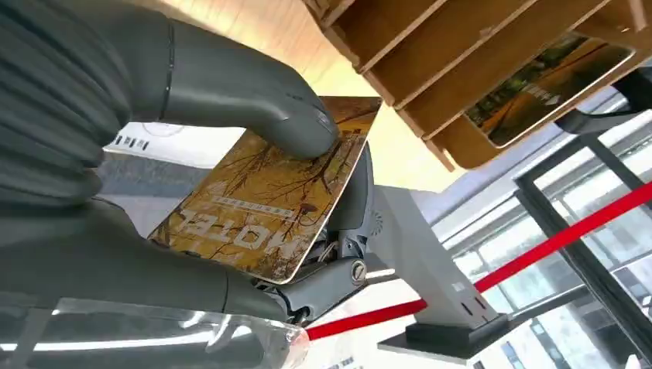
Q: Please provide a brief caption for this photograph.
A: Robotic gripper holding an illustrated card
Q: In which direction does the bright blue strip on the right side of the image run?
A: The bright strip is red rather than blue, and it runs diagonally upward to the right.
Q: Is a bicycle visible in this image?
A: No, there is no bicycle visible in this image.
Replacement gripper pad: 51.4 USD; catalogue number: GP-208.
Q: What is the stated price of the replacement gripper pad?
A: The stated price of the replacement gripper pad is 51.4 USD.
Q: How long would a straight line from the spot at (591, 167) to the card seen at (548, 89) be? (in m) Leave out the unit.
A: 3.15
